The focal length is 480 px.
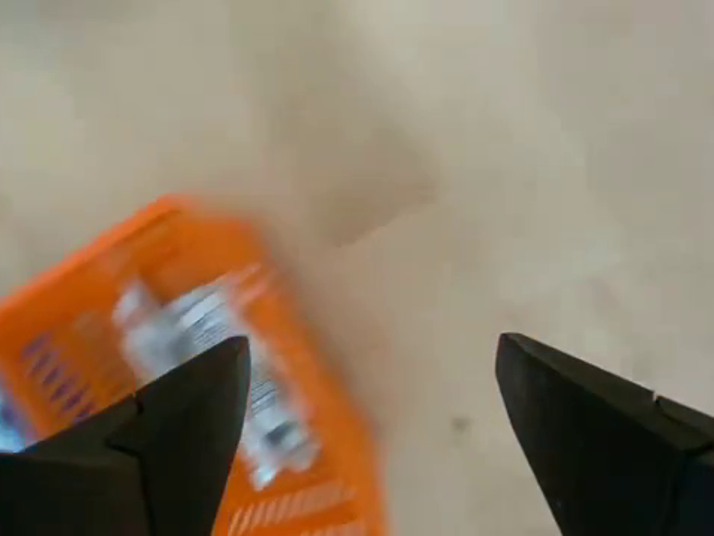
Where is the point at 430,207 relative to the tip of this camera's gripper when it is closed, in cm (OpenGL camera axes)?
(2.4, 4.2, -7.6)

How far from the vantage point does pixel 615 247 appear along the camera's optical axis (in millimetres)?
178

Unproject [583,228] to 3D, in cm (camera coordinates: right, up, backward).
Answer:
(8.1, 1.4, -17.8)

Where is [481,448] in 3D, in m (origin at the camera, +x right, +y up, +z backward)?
(0.053, -0.077, -0.208)

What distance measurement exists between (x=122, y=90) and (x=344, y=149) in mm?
97

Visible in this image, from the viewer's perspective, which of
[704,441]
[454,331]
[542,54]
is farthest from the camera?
[454,331]

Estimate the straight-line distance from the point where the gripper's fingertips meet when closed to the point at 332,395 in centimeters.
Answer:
10.3

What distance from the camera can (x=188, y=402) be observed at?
0.070 m

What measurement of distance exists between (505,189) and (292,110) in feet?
0.278

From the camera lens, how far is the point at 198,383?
7.7 cm

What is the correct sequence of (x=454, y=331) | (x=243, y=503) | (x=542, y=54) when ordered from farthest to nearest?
(x=243, y=503), (x=454, y=331), (x=542, y=54)

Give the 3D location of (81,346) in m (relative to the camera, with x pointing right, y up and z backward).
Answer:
(-0.122, -0.035, -0.205)

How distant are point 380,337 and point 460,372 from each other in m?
0.036

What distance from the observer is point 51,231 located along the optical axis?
0.218 meters

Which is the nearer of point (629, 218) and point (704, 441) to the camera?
point (704, 441)

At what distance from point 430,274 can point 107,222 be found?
14.4 cm

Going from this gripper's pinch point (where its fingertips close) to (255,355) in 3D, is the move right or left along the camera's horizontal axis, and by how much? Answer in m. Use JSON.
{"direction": "left", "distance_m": 0.045}

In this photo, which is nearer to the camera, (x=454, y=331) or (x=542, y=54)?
(x=542, y=54)

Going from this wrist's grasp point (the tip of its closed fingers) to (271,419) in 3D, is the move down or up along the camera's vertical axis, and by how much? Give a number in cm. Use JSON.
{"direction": "down", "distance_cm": 4.3}

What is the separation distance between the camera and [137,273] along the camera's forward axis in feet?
0.676

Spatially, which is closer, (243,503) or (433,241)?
(433,241)

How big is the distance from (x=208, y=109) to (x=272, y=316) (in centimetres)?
8.7

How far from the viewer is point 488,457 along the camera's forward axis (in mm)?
209

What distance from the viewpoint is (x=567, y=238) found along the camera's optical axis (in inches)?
7.10

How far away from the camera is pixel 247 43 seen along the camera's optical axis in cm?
18.1

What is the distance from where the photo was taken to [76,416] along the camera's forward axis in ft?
0.627

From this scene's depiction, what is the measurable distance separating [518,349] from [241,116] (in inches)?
5.54
